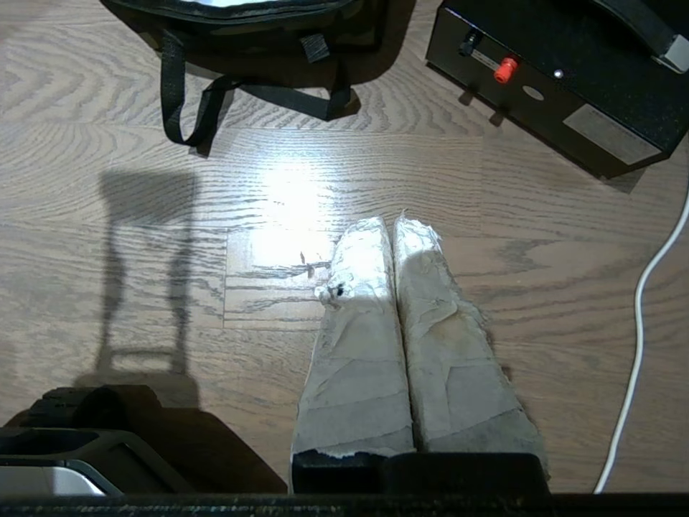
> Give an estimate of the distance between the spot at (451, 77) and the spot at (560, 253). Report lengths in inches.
10.4in.
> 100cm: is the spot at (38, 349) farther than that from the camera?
No.
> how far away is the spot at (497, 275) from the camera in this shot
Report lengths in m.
0.576m.
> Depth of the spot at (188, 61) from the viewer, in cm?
59.7cm.
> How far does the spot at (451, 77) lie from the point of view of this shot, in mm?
593mm.
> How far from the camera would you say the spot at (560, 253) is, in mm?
572mm.
